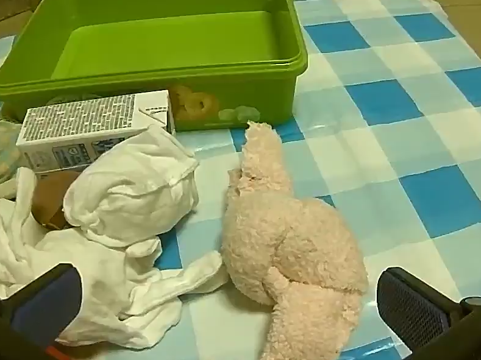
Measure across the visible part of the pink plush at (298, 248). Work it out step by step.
Physical size ≈ 6.9 cm
Opposite edges: (227, 270), (351, 233)
Size in the image = √((351 − 227)² + (270 − 233)²) = 129 px
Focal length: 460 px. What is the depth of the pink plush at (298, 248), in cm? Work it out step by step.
Depth = focal length × physical size / size in the image = 460 × 6.9 / 129 = 24.6 cm
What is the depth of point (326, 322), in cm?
21.8
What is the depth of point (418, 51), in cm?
42.8
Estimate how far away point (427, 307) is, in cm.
9.9
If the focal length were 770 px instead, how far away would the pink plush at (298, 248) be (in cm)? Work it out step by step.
Depth = focal length × physical size / size in the image = 770 × 6.9 / 129 = 41.2 cm
